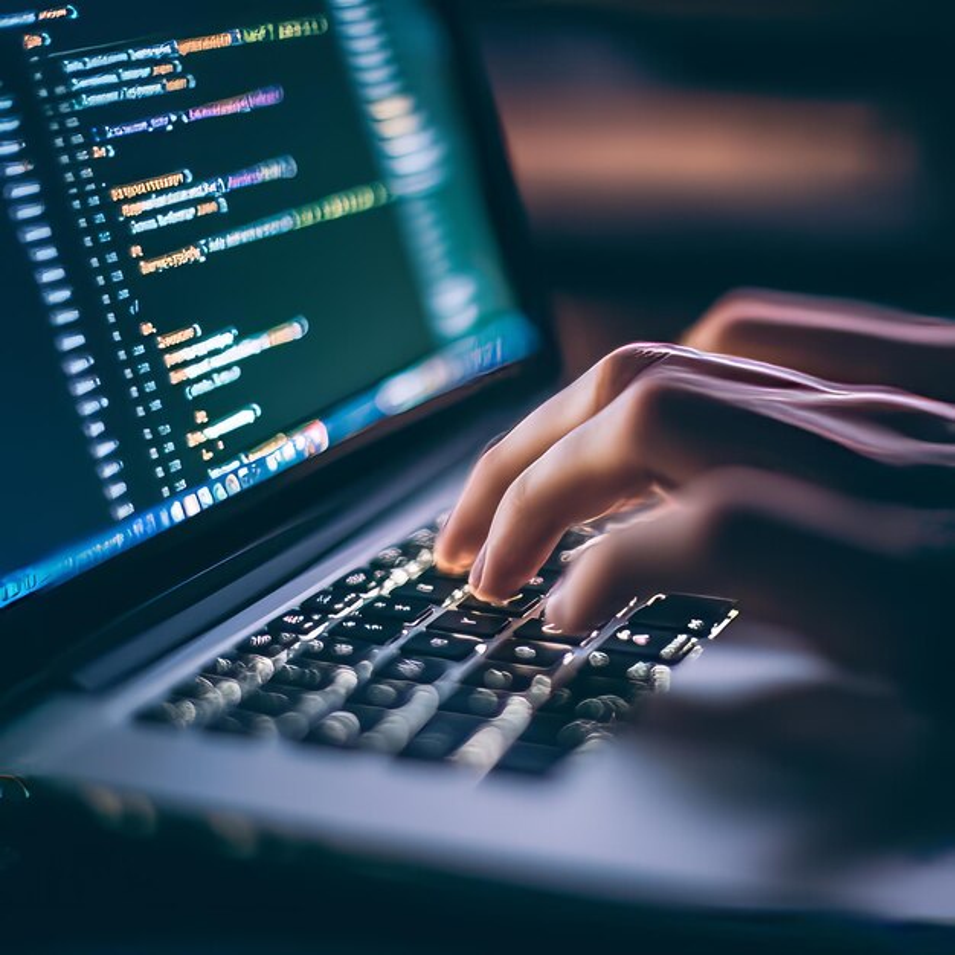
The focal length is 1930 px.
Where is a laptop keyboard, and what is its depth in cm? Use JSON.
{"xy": [441, 670], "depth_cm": 48.5}
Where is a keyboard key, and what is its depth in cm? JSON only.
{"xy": [684, 614], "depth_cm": 50.4}
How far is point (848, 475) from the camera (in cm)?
47.8
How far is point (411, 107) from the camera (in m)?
0.682
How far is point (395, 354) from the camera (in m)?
0.650
